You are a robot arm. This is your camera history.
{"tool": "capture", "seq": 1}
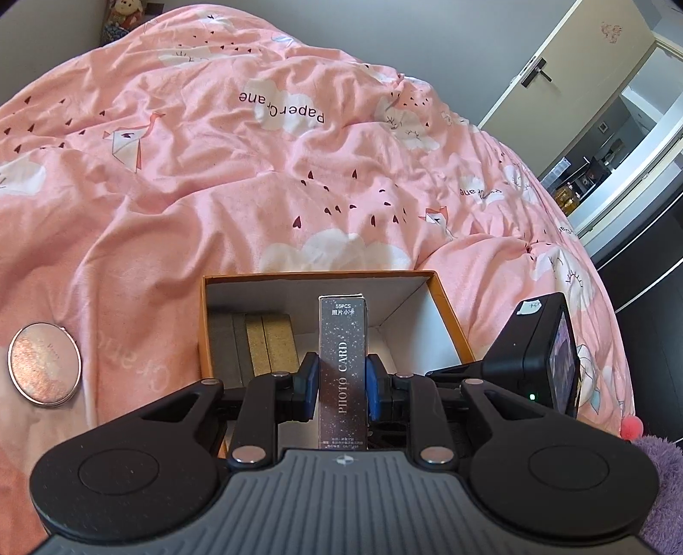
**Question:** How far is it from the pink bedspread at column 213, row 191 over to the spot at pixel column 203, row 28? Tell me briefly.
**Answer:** ~715 millimetres

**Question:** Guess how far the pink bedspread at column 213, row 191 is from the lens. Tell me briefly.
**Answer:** Maybe 345 millimetres.

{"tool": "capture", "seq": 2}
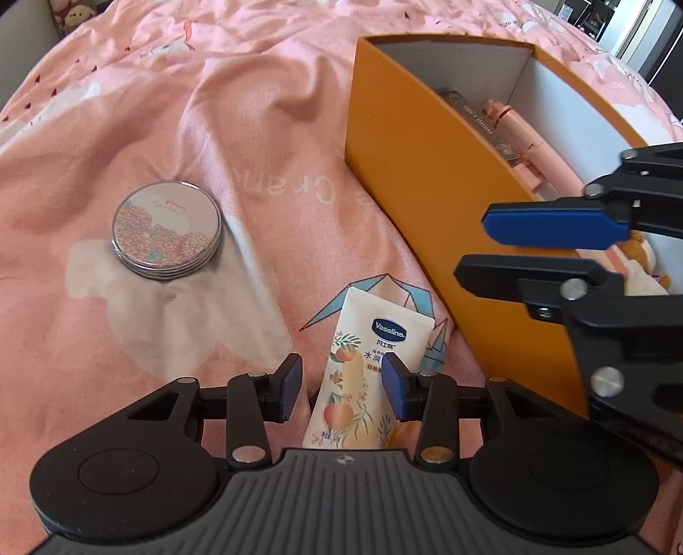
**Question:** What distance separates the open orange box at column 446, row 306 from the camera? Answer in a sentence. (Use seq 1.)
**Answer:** I'd estimate 297 millimetres.

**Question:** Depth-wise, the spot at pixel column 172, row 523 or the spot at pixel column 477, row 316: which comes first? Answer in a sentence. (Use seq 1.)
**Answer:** The spot at pixel column 172, row 523 is closest.

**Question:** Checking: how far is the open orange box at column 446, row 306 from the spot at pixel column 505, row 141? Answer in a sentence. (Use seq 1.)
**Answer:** It's about 2232 millimetres.

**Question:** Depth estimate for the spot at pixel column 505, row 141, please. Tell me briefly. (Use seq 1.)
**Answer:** 1959 millimetres, roughly.

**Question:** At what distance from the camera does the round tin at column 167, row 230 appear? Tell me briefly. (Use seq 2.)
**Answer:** 174 millimetres or so.

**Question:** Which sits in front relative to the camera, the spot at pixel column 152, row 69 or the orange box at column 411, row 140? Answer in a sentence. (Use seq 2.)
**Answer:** The orange box at column 411, row 140 sits closer.

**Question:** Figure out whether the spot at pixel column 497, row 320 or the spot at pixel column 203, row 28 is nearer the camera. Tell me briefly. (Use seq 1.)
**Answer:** Closer: the spot at pixel column 497, row 320

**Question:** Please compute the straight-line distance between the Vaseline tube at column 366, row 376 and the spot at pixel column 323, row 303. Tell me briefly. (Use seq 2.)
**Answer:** Around 54 millimetres.

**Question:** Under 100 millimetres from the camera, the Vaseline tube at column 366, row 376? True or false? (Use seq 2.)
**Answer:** False.

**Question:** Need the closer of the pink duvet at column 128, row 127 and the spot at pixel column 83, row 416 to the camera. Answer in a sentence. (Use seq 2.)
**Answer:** The spot at pixel column 83, row 416 is closer to the camera.

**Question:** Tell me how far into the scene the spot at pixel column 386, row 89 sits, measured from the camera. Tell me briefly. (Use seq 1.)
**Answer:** About 704 millimetres from the camera.

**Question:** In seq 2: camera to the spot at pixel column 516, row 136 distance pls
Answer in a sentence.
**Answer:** It's 265 millimetres away.

